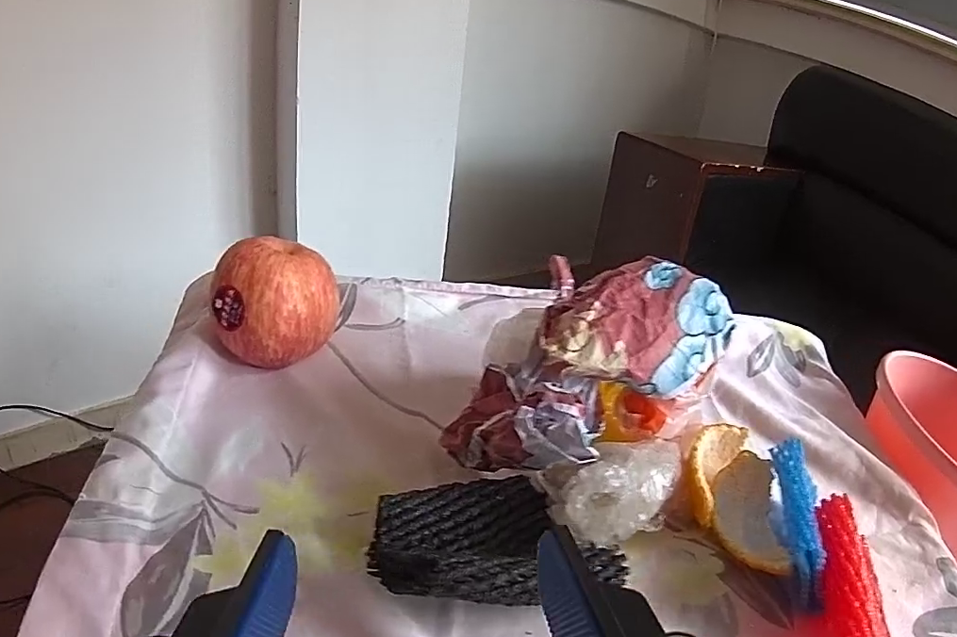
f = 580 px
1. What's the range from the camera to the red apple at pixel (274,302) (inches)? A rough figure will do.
Around 13 in.
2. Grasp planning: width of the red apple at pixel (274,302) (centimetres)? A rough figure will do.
Around 8 cm.
